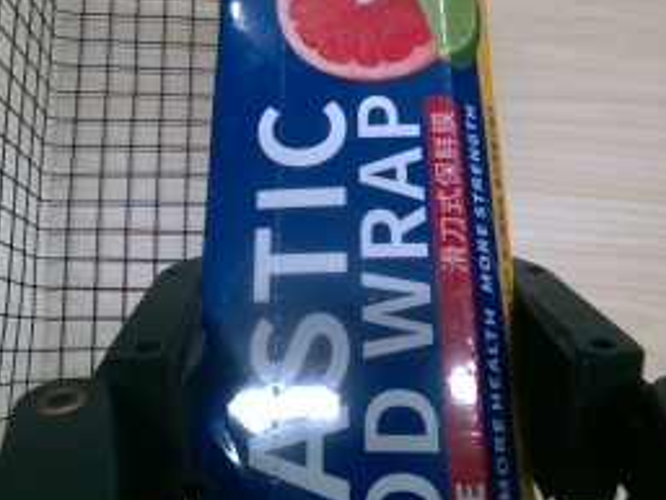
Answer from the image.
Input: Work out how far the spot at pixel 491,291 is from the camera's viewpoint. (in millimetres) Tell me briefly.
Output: Close to 86 millimeters.
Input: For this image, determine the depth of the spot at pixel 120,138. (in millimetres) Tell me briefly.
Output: Its depth is about 253 millimeters.
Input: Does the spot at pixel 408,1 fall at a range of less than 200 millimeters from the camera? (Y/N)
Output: Y
